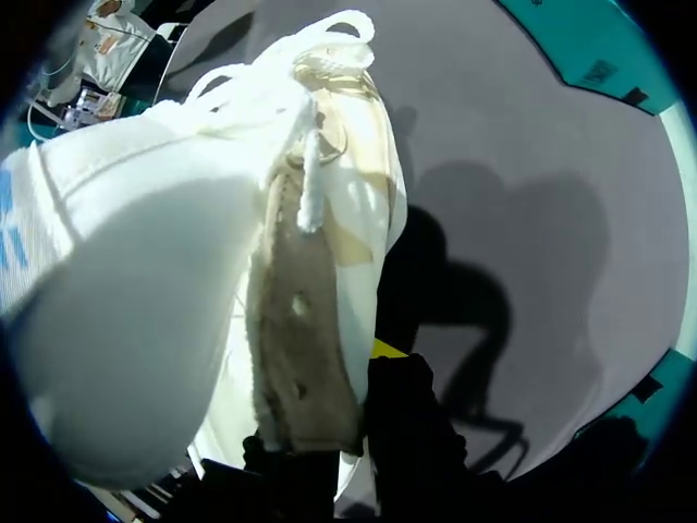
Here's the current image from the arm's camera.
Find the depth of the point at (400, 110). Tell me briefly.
Around 15.6cm.

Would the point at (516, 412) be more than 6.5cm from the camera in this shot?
Yes.

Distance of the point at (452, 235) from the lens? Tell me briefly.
Looks like 15.1cm.

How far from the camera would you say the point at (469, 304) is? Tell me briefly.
Estimated at 14.9cm.

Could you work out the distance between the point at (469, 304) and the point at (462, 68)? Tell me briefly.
My estimate is 20.1cm.

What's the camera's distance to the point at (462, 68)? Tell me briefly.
About 13.9cm.

